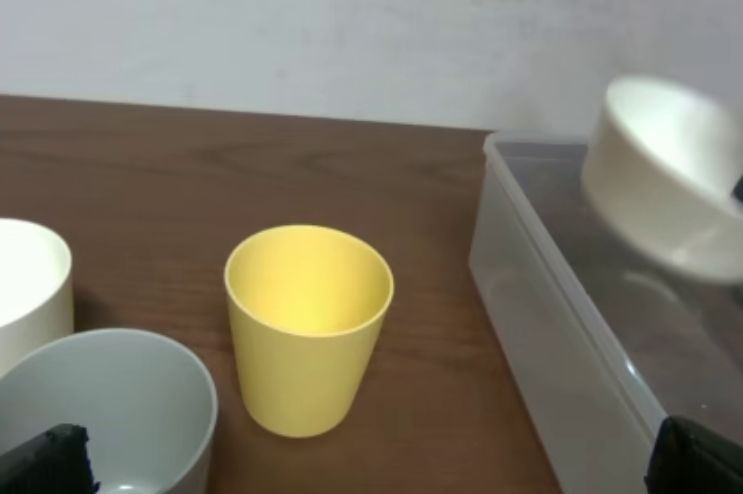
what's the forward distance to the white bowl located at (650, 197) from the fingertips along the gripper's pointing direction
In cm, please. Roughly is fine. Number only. 18
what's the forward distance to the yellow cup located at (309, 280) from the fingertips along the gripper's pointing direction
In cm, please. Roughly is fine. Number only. 19
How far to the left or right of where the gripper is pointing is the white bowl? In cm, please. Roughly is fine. right: 14
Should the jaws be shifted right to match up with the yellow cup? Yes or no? No
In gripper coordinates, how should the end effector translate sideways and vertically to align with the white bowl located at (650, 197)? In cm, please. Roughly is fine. right: 14 and down: 3
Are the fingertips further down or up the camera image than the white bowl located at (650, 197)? Down
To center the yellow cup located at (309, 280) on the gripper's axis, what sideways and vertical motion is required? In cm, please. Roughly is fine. left: 3 and down: 8
